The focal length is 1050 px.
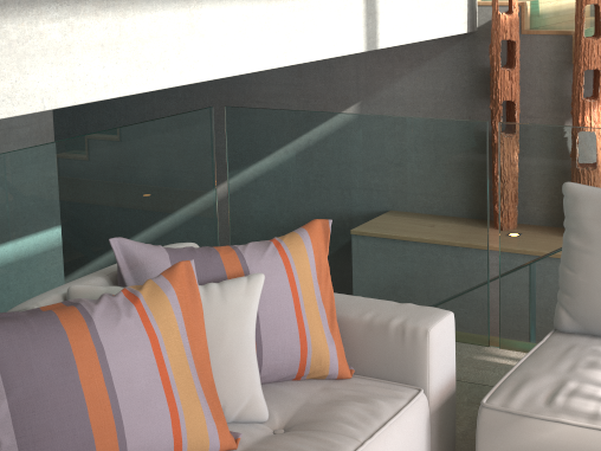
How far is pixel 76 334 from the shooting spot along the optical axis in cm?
259

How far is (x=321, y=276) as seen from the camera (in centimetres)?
324

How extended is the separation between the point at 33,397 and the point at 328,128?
95.8 inches

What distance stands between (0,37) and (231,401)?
1.28m

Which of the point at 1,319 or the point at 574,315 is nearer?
the point at 1,319

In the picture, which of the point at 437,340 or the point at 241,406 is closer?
the point at 241,406

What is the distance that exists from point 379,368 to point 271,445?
526mm

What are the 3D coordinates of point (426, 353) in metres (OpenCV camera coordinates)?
(0.38, 0.38, 3.14)

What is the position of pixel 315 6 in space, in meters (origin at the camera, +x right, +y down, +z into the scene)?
(0.06, -0.99, 4.67)

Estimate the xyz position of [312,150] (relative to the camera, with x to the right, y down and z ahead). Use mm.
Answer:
(57, -339, 4758)

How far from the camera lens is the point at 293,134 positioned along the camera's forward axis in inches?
189

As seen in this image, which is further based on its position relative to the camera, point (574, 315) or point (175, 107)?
point (175, 107)

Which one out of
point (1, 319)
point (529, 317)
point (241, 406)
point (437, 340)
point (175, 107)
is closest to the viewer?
point (1, 319)

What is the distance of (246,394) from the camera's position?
9.74 feet

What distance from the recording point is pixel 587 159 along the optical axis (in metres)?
4.09

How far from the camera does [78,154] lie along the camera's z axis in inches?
167

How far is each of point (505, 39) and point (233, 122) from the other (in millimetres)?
2001

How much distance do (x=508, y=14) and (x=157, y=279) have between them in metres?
3.86

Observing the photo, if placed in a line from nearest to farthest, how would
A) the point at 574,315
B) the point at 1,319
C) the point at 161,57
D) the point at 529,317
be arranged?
the point at 1,319 → the point at 574,315 → the point at 161,57 → the point at 529,317

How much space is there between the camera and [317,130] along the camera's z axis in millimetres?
4718

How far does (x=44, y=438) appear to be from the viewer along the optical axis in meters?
2.52

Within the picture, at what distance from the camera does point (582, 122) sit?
233 inches

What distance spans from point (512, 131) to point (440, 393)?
141cm
